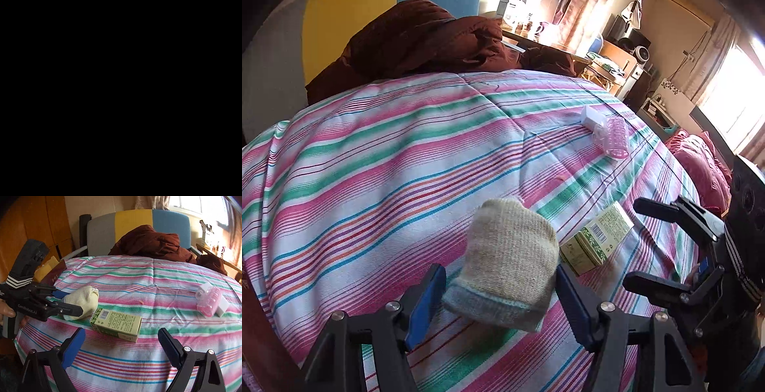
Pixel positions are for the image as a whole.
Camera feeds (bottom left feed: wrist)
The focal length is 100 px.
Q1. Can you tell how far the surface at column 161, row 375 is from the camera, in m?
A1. 0.083 m.

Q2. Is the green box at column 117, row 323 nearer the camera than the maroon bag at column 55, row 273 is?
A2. Yes.

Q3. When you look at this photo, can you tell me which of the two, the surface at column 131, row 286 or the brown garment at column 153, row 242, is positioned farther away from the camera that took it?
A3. That would be the brown garment at column 153, row 242.

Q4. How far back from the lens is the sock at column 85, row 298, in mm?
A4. Its depth is about 166 mm.

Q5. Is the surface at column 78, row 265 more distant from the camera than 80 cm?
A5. No.

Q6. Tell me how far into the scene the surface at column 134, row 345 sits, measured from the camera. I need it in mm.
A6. 125 mm, roughly.

